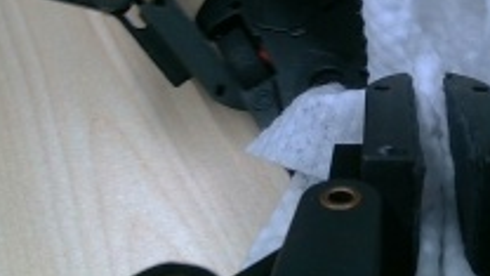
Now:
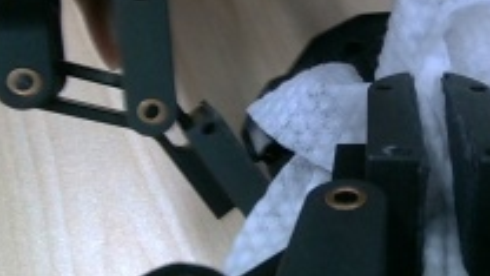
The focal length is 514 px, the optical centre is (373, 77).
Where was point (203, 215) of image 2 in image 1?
[174, 103]
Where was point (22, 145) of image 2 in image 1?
[11, 59]
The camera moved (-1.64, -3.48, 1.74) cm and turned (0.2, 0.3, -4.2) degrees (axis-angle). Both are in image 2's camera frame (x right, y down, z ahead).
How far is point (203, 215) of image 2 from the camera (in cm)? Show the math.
In image 1: (174, 103)
Lens distortion: small
Corrected for the turn = (174, 103) rotated by (-0.2, -0.3, 4.2) degrees = (169, 90)
Parallax in y = 90 - 215 = -125 px
Pixels from centre = 90 - 77 = 13 px
Depth = (focal length · move down - pixels from centre · move ahead) / parallax = (514 · (-3.48) - 13 · 1.74) / (-125) = (-1788.72 - 22.62) / (-125) = -1811.34 / (-125) = 14.5 cm
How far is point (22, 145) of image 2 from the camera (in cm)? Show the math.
In image 1: (11, 59)
Lens distortion: small
Corrected for the turn = (11, 59) rotated by (-0.2, -0.3, 4.2) degrees = (9, 34)
Parallax in y = 34 - 145 = -111 px
Pixels from centre = 34 - 77 = -43 px
Depth = (focal length · move down - pixels from centre · move ahead) / parallax = (514 · (-3.48) - (-43) · 1.74) / (-111) = (-1788.72 - (-74.82)) / (-111) = -1713.9 / (-111) = 15.4 cm
